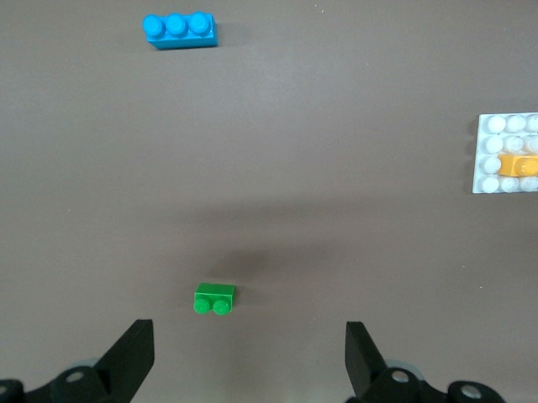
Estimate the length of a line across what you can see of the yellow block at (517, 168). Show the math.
True size ≈ 3.2 cm
Edges: (517, 155), (517, 176)
Size in pixels = 176 − 155 = 21 px
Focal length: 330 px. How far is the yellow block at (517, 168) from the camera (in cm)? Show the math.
Depth = focal length × true size / size in pixels = 330 × 3.2 / 21 = 50.3 cm
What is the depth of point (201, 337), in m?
0.591
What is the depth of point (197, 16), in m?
0.434
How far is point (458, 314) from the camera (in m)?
0.581
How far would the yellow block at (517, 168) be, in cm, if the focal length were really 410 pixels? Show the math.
Depth = focal length × true size / size in pixels = 410 × 3.2 / 21 = 62.5 cm
